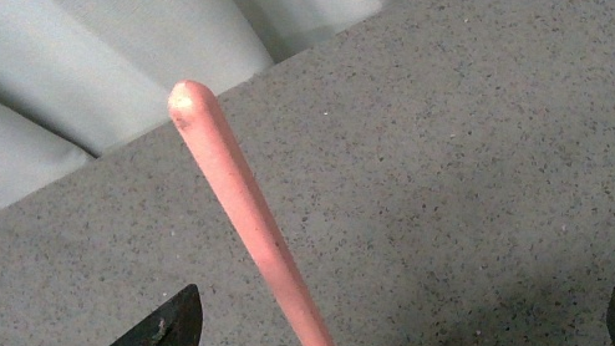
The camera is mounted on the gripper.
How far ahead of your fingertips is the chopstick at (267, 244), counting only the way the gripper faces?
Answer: 7 millimetres
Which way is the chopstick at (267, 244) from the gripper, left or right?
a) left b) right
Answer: a
